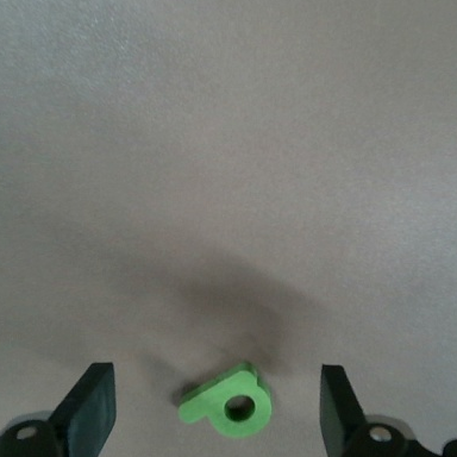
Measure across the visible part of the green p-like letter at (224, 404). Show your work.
Actual span ≈ 2.5 cm
Edge pixels: (211, 381), (243, 436)
Apparent span = √((243 − 211)² + (436 − 381)²) = 64 px
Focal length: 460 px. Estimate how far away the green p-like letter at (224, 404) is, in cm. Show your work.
Distance = focal length × actual span / apparent span = 460 × 2.5 / 64 = 18.0 cm
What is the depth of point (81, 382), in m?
0.139
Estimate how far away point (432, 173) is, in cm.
16.3
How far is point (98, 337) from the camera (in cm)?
17.3
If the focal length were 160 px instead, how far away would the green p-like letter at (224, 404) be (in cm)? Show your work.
Distance = focal length × actual span / apparent span = 160 × 2.5 / 64 = 6.2 cm
